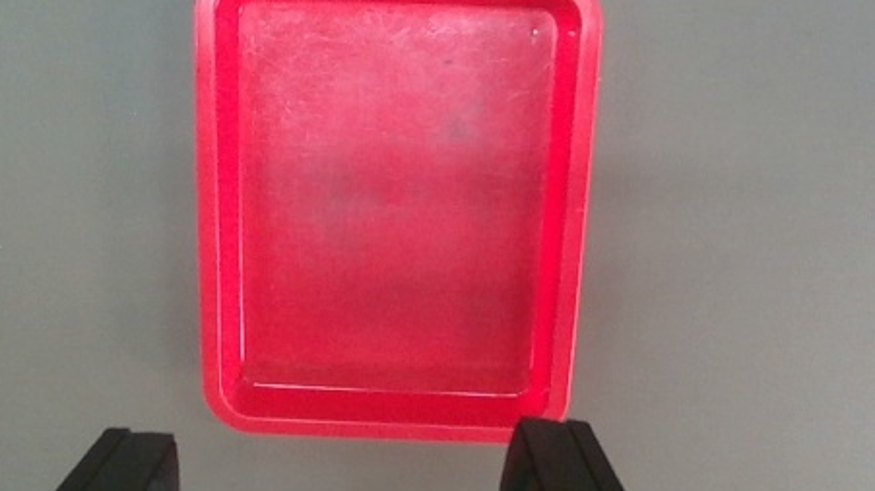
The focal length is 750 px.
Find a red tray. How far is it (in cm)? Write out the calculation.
Position in the image: (396, 115)
Opposite edges: (198, 195), (584, 207)
Size in pixels = √((584 - 198)² + (207 - 195)²) = 386 px
Physical size ≈ 26.2 cm
Depth = focal length × physical size / size in pixels = 750 × 26.2 / 386 = 50.9 cm
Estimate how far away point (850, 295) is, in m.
0.55
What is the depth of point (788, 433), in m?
0.57
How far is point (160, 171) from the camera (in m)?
0.54
